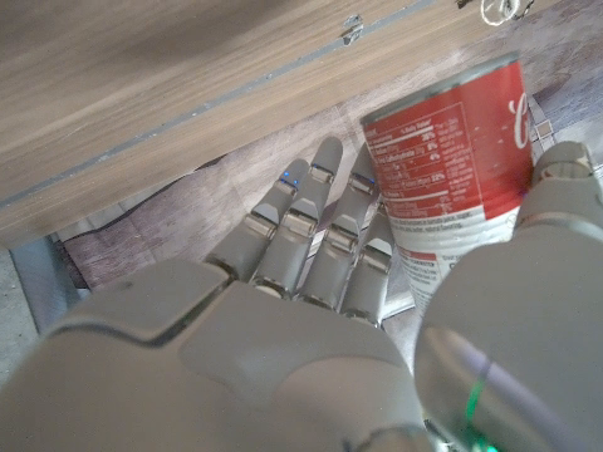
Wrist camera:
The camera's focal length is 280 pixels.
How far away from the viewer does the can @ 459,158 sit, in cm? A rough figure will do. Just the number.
9

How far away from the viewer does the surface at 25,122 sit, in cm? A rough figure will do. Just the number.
19

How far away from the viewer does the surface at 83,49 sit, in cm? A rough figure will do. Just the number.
15

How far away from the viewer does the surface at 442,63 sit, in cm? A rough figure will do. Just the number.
48

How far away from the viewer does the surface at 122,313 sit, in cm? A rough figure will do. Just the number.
6

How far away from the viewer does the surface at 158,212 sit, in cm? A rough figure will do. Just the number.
59

